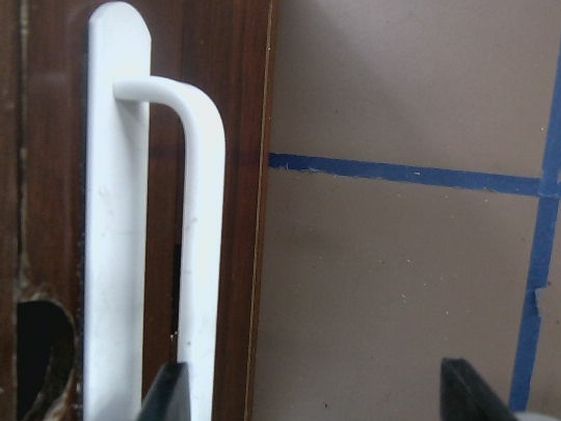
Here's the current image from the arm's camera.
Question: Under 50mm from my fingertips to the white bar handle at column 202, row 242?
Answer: No

